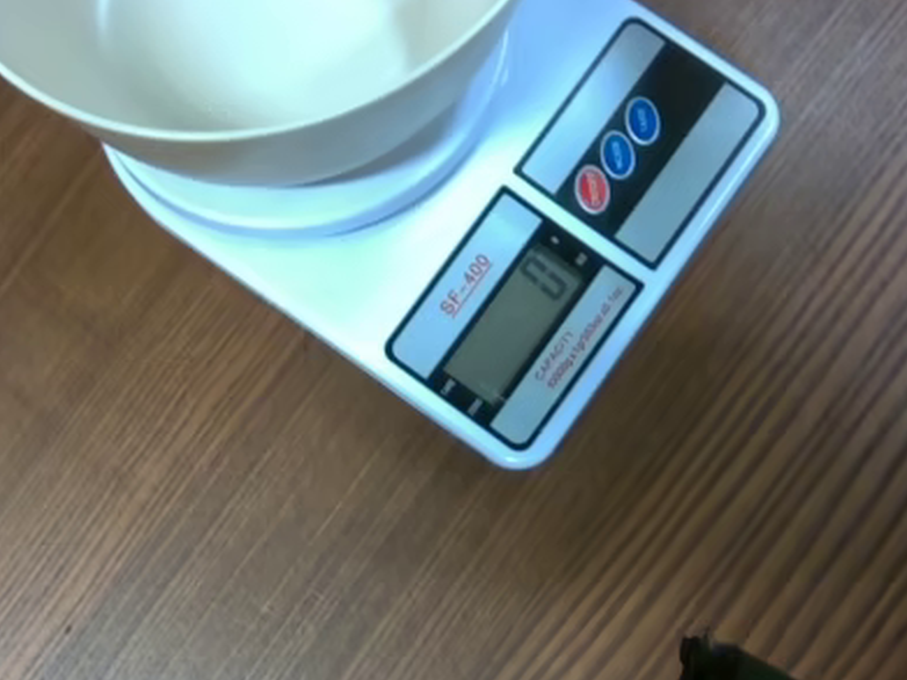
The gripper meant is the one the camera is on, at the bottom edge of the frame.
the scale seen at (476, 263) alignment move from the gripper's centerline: right 4 cm, then up 1 cm
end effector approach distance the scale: 17 cm
